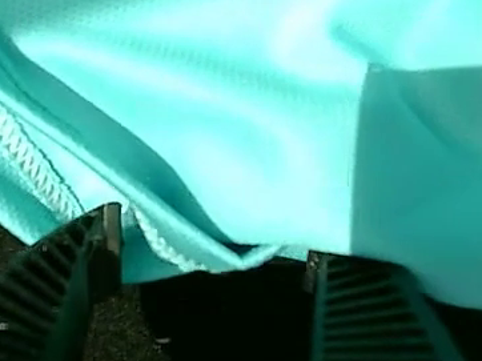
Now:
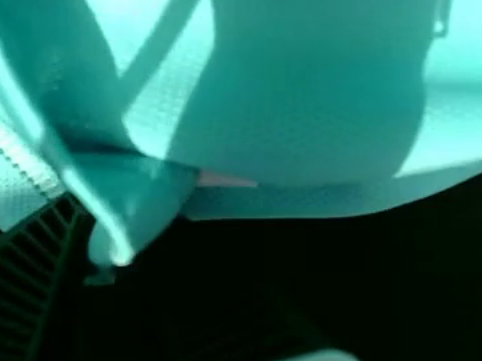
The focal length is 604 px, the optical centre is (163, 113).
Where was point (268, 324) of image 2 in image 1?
on the gripper
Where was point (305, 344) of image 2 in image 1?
on the gripper
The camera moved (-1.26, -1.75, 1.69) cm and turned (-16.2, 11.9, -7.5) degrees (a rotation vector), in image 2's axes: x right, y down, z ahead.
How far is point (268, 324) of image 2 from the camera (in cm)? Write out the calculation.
Same point in image 1: it moves with the camera, so can't triangulate
Depth ≈ 8.9 cm
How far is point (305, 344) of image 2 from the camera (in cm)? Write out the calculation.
Same point in image 1: it moves with the camera, so can't triangulate
Depth ≈ 8.6 cm
